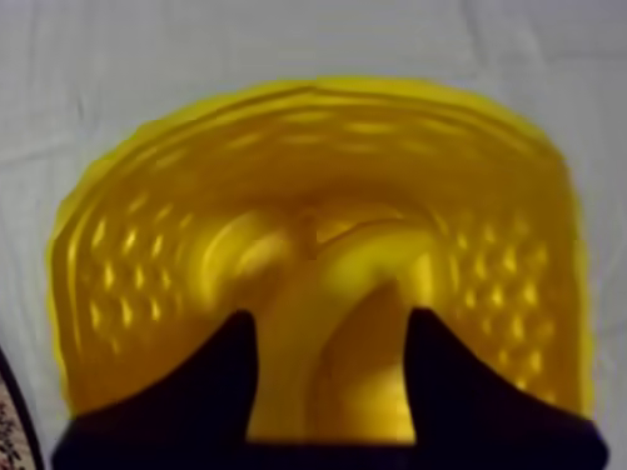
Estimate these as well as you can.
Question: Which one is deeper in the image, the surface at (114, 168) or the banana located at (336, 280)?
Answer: the banana located at (336, 280)

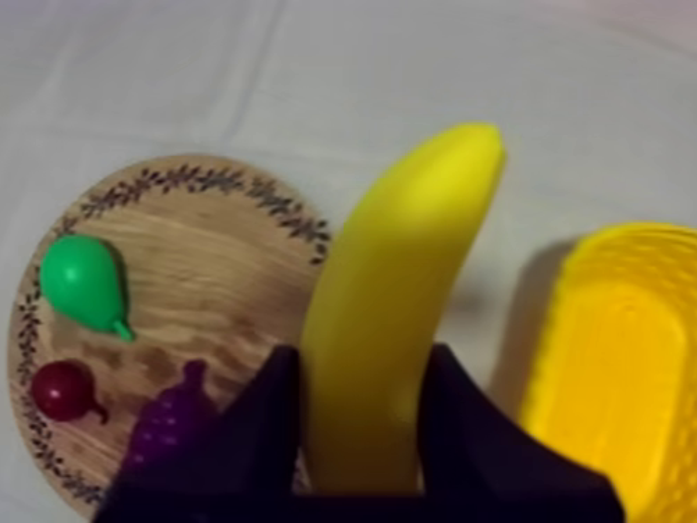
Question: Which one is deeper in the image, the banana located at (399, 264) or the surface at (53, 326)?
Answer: the surface at (53, 326)

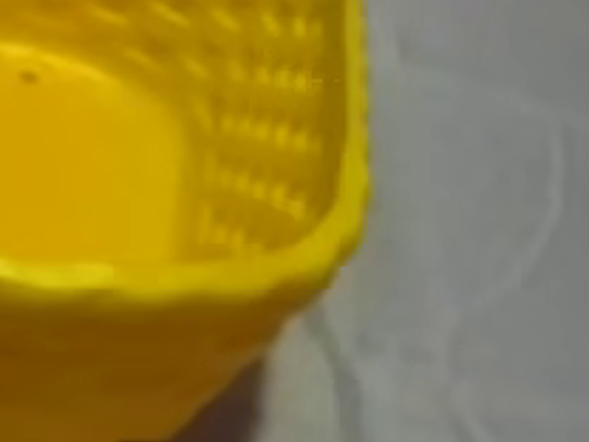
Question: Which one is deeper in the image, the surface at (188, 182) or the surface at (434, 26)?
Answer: the surface at (434, 26)

